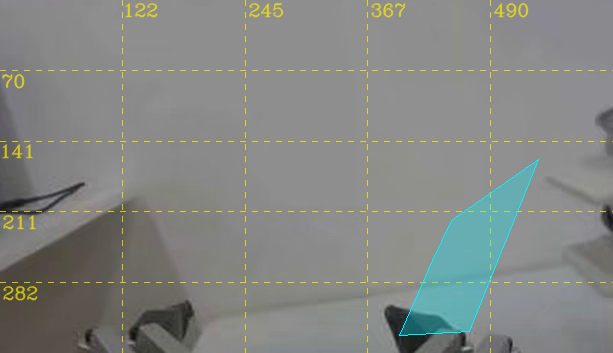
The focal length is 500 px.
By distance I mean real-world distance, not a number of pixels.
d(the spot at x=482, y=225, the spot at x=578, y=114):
0.167 metres
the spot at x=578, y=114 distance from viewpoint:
0.609 metres
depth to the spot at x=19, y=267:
0.704 metres
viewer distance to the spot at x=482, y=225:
0.629 metres
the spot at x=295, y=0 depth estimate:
0.621 metres
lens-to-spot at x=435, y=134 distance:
0.623 metres
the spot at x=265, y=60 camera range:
0.633 metres
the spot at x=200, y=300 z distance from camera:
0.680 metres
